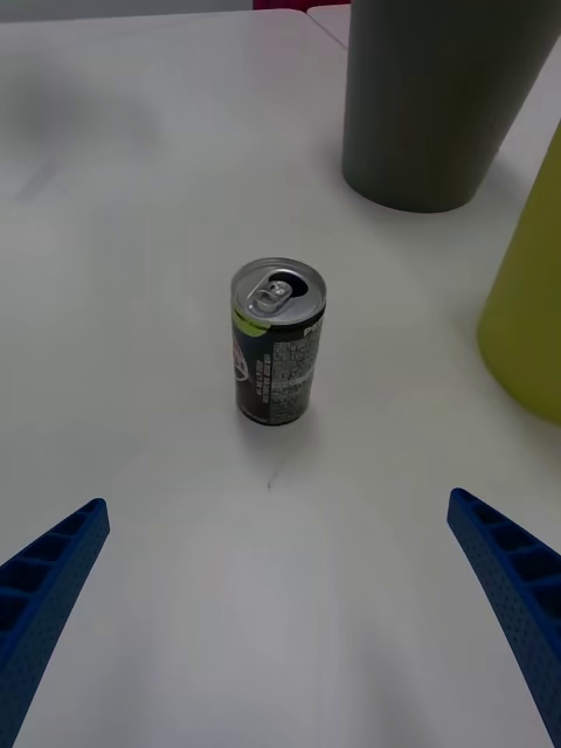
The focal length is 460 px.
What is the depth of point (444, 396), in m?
0.34
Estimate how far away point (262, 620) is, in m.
0.24
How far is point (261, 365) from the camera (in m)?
0.26
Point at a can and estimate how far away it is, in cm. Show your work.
Position in the image: (277, 318)
Edges: (233, 341), (318, 341)
Apparent span = 318 - 233 = 85 px
True span ≈ 4.8 cm
Depth = focal length * true span / apparent span = 460 * 4.8 / 85 = 26.0 cm
